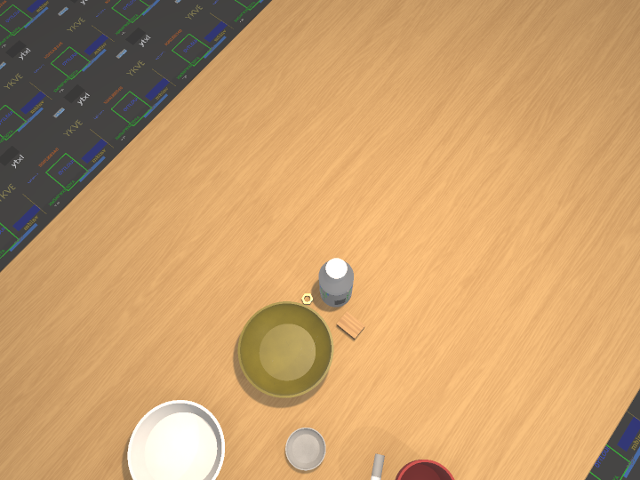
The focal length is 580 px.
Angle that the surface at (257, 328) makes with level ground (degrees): 52
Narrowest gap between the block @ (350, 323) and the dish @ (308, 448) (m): 0.147
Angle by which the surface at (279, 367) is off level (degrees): 0
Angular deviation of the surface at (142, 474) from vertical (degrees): 25
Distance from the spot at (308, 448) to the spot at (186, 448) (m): 0.182
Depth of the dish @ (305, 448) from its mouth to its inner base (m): 0.009
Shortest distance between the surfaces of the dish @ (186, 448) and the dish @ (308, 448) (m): 0.088
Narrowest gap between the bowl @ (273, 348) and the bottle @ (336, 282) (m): 0.026
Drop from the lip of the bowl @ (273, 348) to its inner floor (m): 0.036
